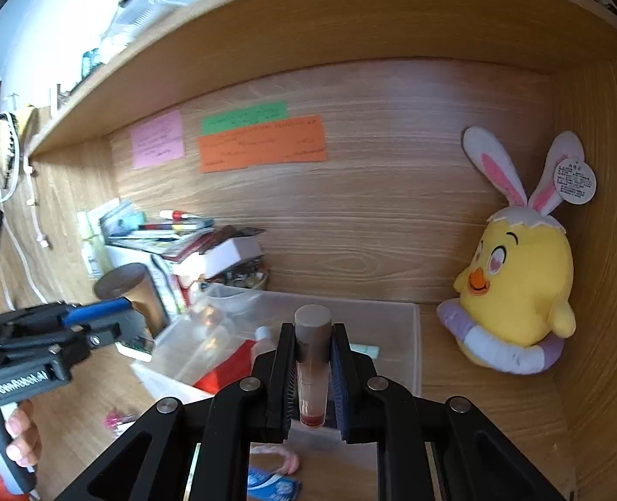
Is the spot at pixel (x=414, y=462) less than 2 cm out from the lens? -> nope
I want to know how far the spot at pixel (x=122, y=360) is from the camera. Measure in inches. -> I'd say 12.1 in.
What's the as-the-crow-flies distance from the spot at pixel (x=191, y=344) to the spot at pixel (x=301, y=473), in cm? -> I get 19.7 cm.
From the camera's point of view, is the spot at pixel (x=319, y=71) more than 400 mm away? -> nope
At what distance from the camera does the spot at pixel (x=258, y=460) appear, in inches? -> I'd estimate 7.3 in.
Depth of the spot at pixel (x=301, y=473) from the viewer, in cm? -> The camera is 17.2 cm from the spot at pixel (x=301, y=473).
